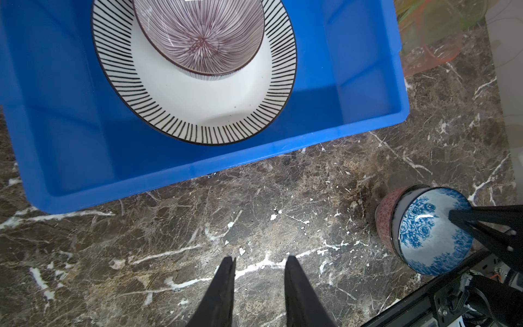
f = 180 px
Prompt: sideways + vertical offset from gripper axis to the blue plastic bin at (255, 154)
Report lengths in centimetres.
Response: Left 0.2 cm, up 2.0 cm.

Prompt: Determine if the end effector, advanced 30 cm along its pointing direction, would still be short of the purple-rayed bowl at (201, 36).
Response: No.

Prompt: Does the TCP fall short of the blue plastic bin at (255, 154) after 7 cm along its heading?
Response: Yes.

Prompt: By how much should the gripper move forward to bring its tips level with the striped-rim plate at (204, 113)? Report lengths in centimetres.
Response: 15.6 cm.

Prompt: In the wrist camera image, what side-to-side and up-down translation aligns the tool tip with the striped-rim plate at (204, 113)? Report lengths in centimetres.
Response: Left 6.2 cm, up 4.0 cm.

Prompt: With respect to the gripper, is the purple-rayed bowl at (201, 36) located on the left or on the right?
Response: Left.

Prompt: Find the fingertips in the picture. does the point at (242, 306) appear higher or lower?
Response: Lower.

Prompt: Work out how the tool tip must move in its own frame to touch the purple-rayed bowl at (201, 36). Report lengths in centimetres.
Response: Left 6.2 cm, up 11.4 cm, forward 18.0 cm.

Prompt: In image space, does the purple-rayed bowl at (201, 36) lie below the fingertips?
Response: No.

